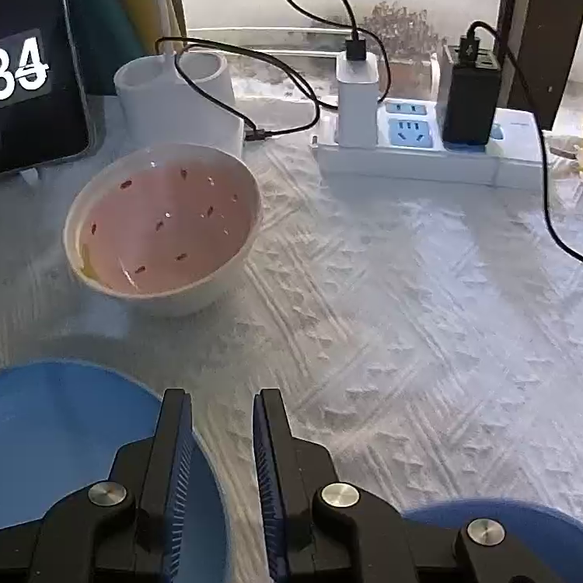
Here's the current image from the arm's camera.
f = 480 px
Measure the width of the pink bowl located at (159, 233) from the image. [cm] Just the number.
11

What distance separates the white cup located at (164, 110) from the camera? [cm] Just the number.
34

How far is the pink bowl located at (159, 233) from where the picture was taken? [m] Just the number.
0.33

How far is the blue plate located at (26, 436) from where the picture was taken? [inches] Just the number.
10

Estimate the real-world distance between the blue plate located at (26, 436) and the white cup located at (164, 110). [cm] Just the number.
25

